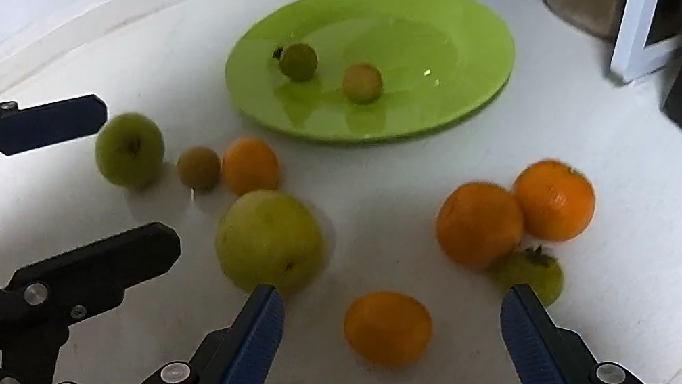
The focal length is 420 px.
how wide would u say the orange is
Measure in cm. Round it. 4cm.
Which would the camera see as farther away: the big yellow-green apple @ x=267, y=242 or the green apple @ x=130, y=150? The green apple.
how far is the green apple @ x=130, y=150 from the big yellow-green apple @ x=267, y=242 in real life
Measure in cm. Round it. 13cm.
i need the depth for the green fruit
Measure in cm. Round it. 17cm.
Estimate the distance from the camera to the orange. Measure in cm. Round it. 15cm.
